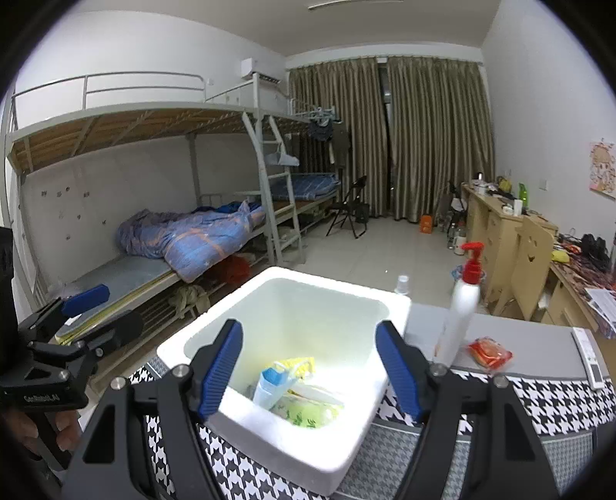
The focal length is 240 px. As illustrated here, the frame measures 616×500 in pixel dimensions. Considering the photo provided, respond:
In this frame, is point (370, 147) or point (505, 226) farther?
point (370, 147)

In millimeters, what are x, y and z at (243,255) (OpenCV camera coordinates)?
(-622, -61, 2210)

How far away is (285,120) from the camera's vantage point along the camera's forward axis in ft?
7.42

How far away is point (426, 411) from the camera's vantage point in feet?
0.20

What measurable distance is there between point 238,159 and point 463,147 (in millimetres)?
3268

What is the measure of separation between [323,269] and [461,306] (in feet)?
6.50

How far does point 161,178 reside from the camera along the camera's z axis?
76.45 inches

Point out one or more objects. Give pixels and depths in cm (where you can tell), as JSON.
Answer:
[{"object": "red-orange packet", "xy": [490, 354], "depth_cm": 27.8}, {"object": "green-printed tissue pack", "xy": [306, 414], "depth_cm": 20.9}, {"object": "white pump bottle", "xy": [460, 304], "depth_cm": 25.6}, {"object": "plain grey strip", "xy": [535, 350]}, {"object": "white remote", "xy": [591, 360]}, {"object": "folded blue face mask", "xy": [272, 387], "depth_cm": 18.4}]

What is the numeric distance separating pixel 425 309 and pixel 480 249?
23.7cm

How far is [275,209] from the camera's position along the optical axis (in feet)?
7.64

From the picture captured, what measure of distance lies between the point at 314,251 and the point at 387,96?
9.133 feet

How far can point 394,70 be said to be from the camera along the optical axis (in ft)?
8.37

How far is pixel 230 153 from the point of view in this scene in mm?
2727

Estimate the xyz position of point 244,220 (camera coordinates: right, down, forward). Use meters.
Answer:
(-0.453, -0.290, 1.600)

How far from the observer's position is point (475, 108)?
2257mm

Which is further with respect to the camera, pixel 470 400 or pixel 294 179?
pixel 294 179

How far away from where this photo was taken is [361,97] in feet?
9.85

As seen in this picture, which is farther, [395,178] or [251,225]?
[395,178]
